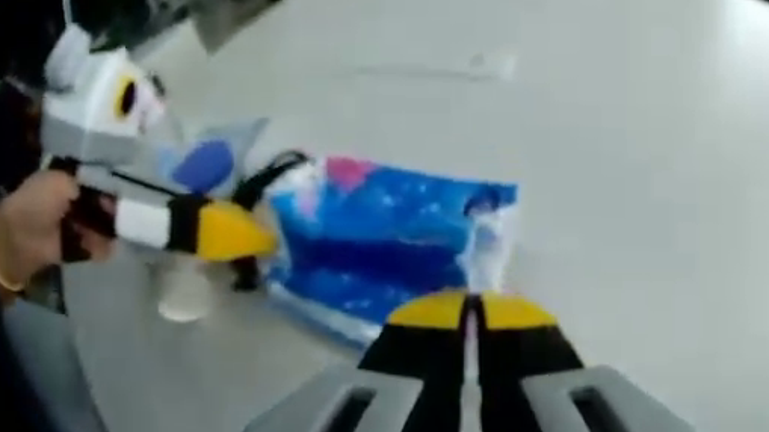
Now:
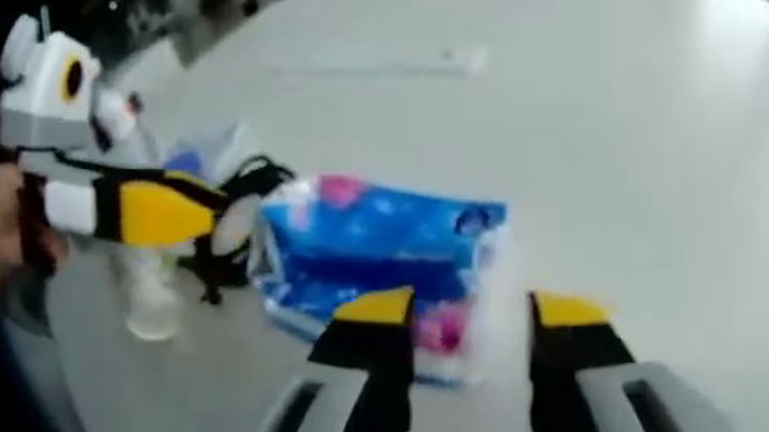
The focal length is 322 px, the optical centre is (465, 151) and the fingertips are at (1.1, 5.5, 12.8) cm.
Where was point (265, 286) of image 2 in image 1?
[273, 271]
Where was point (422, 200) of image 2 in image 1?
[432, 181]
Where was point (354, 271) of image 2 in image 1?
[357, 261]
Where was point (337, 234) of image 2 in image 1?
[344, 219]
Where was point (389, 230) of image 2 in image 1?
[395, 213]
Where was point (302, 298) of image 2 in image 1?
[309, 283]
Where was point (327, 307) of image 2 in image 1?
[329, 293]
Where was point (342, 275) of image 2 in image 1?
[346, 264]
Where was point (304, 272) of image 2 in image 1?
[311, 260]
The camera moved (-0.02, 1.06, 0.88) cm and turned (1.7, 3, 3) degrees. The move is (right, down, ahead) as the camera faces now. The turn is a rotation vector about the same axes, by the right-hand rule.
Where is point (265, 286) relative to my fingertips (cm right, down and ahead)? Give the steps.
Match in image 1: (273, 271)
Lens distortion: too large to triangulate
Depth by eye ≈ 14.9 cm
Right of the camera ≈ -11.7 cm
Down from the camera ≈ 7.9 cm
Offset = (right, down, depth) − fingertips = (-11.7, 7.9, 14.9) − (1.1, 5.5, 12.8) = (-12.8, 2.4, 2.1) cm
Between the fingers? no
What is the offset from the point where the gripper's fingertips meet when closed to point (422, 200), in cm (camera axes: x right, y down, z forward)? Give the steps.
Match in image 1: (432, 181)
Lens distortion: small
Corrected for the turn = (432, 181) rotated by (-1.7, -3, -3) degrees = (417, 193)
Shift in y = 193 − 200 = -7 px, too small to triangulate
Depth by eye ≈ 19.6 cm
Right of the camera = (x − centre x) × depth / focal length = (422 − 465) × 19.6 / 322 = -2.6 cm
Down from the camera = (y − centre y) × depth / focal length = (200 − 151) × 19.6 / 322 = 3.0 cm
Offset = (right, down, depth) − fingertips = (-2.6, 3.0, 19.6) − (1.1, 5.5, 12.8) = (-3.7, -2.5, 6.8) cm
Between the fingers? no
